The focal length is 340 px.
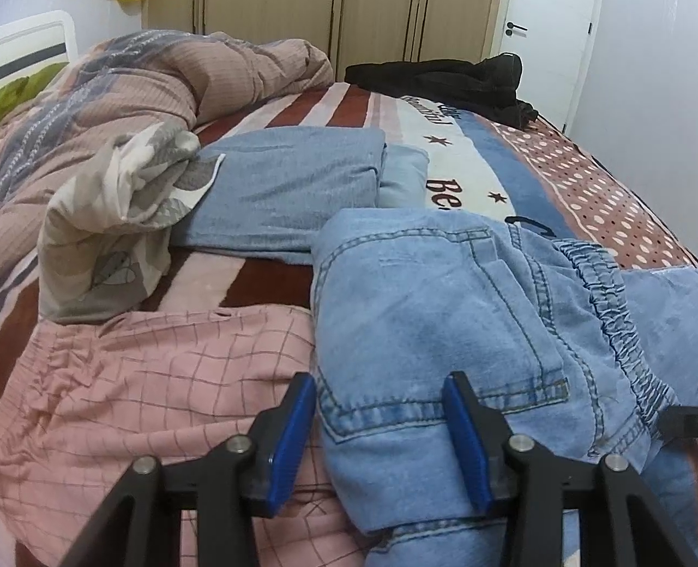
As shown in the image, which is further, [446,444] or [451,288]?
[451,288]

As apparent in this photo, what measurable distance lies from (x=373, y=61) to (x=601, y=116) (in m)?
1.73

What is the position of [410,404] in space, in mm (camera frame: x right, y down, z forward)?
(20, 41, 107)

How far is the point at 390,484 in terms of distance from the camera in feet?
0.29

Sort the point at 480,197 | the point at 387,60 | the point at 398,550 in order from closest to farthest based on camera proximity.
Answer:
the point at 398,550
the point at 480,197
the point at 387,60

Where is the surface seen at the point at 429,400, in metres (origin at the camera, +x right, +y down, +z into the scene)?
(0.027, 0.040, 0.107)

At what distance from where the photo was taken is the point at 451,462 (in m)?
0.09

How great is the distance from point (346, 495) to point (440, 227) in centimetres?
14.5

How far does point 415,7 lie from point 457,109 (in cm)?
117.2

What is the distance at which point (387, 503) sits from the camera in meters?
0.09

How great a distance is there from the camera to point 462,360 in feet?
0.39

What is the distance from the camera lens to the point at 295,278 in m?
0.27

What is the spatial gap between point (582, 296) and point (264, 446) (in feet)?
0.58

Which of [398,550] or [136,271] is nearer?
[398,550]

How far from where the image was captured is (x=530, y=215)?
0.37 meters

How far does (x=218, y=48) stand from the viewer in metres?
0.59

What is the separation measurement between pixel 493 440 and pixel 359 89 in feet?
3.54

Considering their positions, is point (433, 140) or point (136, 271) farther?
point (433, 140)

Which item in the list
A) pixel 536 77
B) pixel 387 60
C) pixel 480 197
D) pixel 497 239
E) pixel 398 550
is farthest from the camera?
pixel 536 77

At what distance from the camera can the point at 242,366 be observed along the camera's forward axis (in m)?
0.15

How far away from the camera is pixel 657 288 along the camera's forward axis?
235 millimetres

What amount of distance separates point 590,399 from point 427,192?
33.0 cm

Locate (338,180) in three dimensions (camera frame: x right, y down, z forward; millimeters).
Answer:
(-11, -98, 311)
